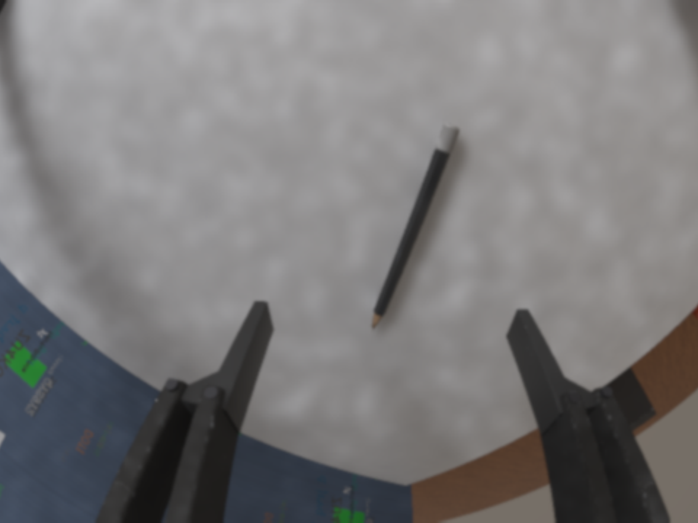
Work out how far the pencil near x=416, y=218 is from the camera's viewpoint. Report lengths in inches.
Depth: 6.1in.
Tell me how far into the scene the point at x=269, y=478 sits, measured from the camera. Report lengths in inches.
Its depth is about 11.6in.
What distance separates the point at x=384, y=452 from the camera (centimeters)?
It's about 32.0cm away.
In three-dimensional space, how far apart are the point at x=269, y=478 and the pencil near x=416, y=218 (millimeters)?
Just about 329mm.
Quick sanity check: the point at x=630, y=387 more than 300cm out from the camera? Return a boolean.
false
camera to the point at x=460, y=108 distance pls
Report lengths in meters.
Looks like 0.130m.
